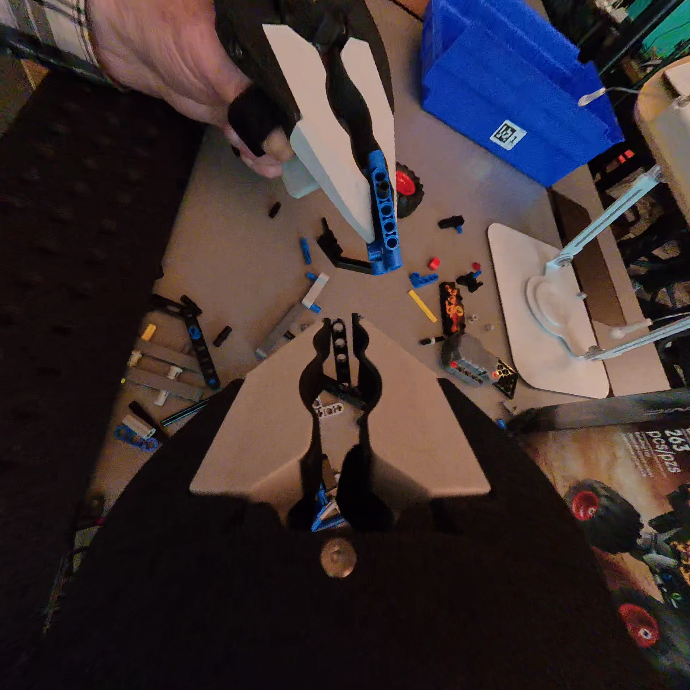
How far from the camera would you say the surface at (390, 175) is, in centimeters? 16.1
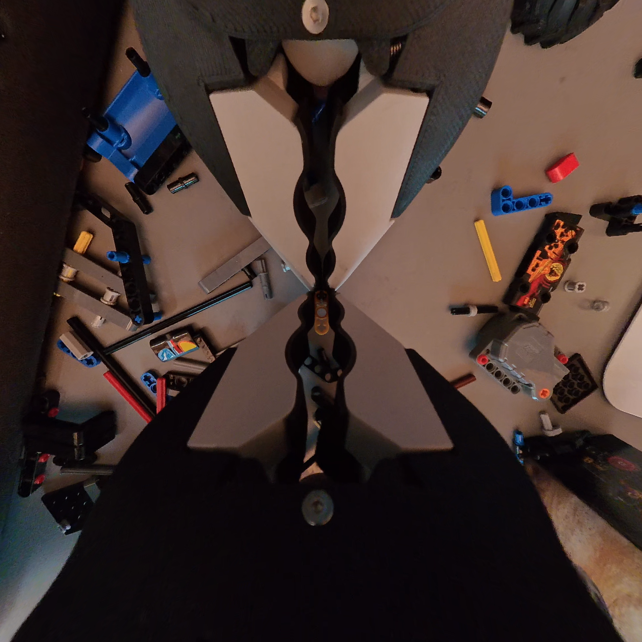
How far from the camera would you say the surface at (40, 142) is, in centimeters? 12.0
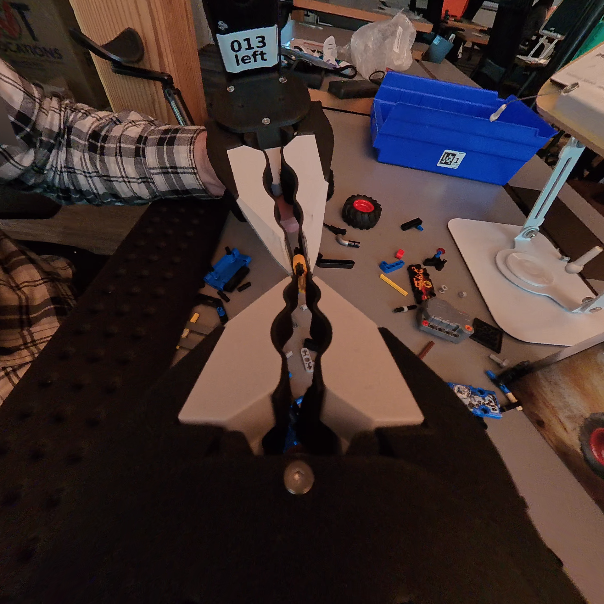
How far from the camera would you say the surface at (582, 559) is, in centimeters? 17.7
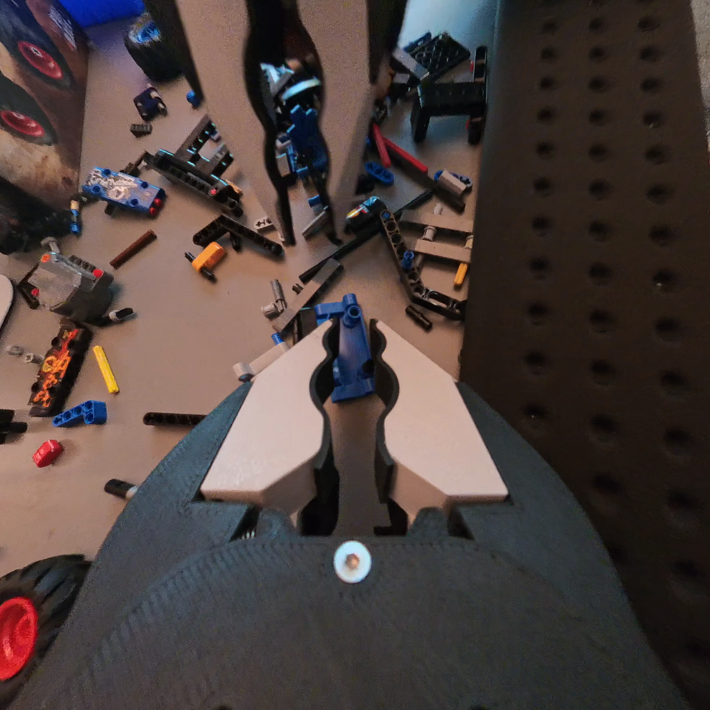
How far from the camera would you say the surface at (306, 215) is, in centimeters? 19.8
